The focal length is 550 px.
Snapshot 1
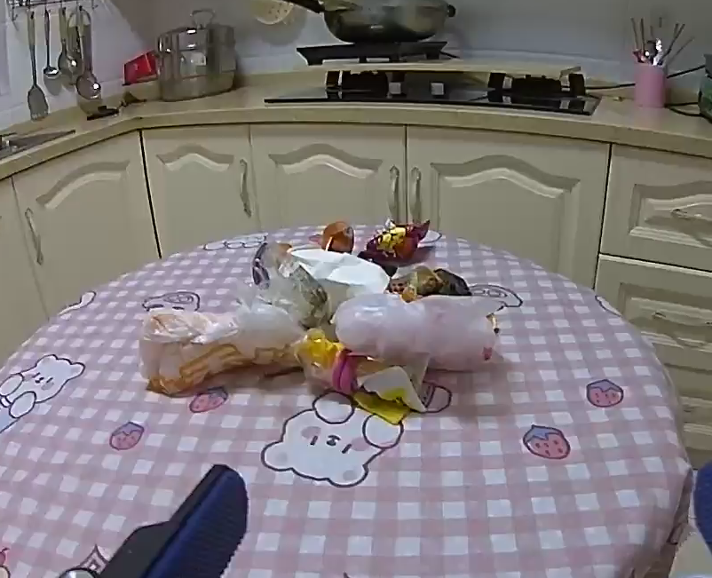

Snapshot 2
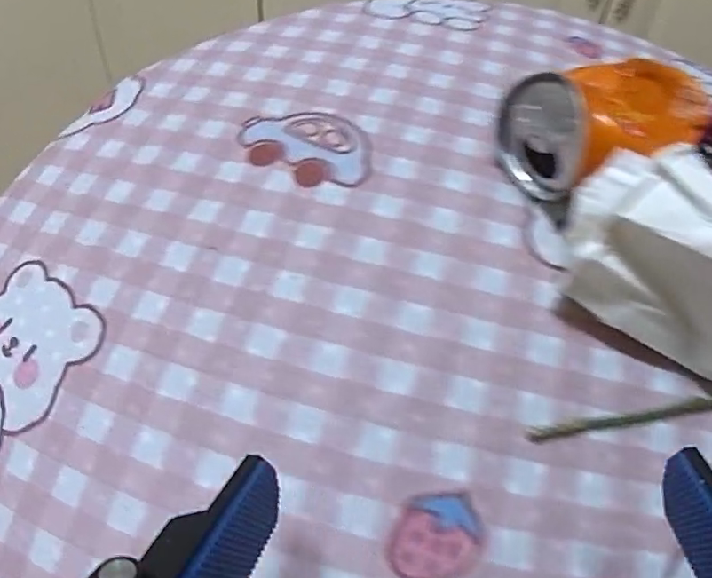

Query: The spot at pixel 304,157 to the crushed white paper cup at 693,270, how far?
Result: Approx. 6.6 inches
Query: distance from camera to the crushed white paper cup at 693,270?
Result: Approx. 5.8 inches
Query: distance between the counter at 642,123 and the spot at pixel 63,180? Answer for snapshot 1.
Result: Approx. 52.1 inches
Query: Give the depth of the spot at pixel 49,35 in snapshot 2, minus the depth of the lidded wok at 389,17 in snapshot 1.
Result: -16.1 inches
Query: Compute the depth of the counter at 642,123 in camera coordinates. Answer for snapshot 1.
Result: Approx. 35.9 inches
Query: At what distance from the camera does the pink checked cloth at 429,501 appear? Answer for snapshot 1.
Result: Approx. 10.9 inches
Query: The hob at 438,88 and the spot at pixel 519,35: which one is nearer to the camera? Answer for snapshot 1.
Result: The hob at 438,88
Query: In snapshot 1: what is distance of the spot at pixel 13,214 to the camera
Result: Approx. 43.4 inches
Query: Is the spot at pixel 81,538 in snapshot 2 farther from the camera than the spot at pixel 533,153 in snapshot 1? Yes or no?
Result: No
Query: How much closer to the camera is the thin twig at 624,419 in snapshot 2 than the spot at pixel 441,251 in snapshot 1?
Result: 16.0 inches
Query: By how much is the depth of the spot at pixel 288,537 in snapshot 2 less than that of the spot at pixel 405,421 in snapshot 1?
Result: 7.4 inches
